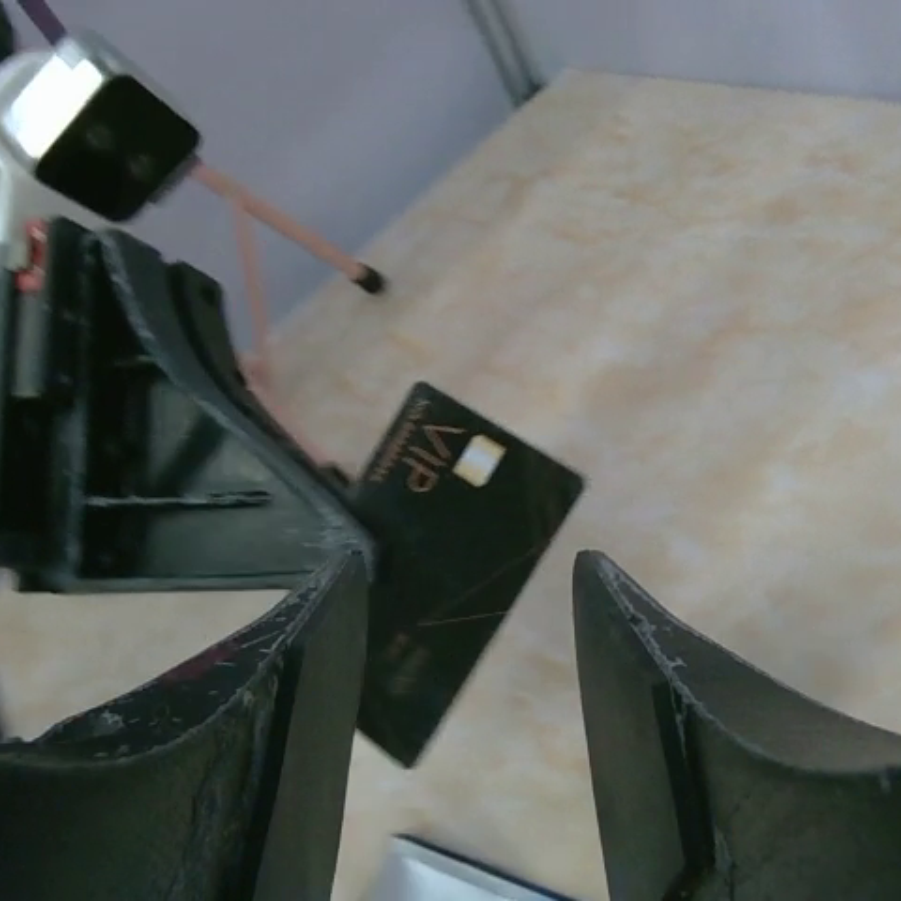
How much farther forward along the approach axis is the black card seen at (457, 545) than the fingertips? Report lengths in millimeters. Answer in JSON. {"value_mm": 34}
